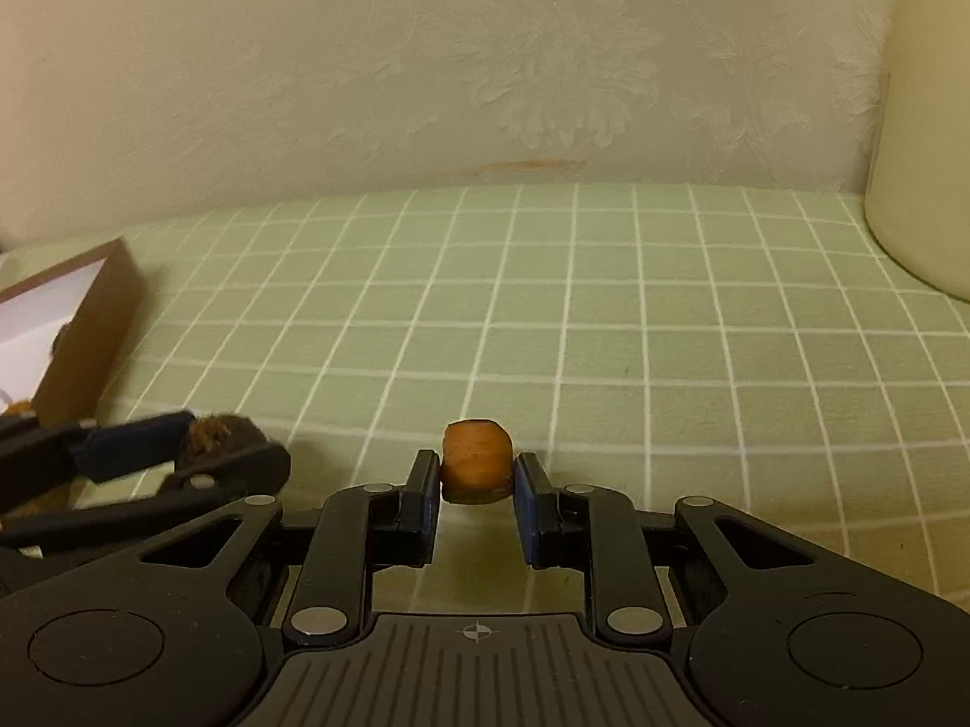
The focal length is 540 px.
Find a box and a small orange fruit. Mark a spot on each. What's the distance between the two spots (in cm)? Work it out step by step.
Box: at (89, 336), depth ≈ 26.2 cm
Small orange fruit: at (476, 462), depth ≈ 13.6 cm
Difference in the image plane ≈ 23.7 cm
Depth difference = 26.2 - 13.6 = 12.6 cm
Distance = √(difference in the image plane² + depth difference²) = √(23.7² + 12.6²) = 26.8 cm
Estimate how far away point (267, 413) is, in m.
0.236
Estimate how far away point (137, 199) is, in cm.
44.6
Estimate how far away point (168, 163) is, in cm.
41.6
